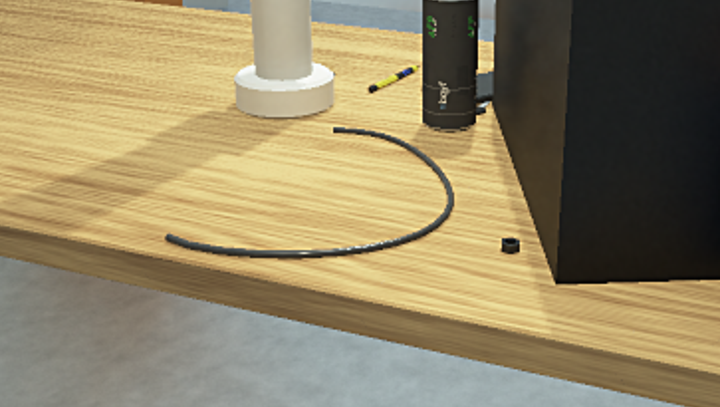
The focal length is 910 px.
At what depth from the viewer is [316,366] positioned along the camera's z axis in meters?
2.184

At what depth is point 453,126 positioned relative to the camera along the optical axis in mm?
862

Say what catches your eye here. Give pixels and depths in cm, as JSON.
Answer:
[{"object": "can", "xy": [449, 58], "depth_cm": 83.5}]

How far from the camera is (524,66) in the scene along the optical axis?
0.710 metres

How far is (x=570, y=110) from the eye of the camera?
0.545 m

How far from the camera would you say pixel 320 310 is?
613 millimetres
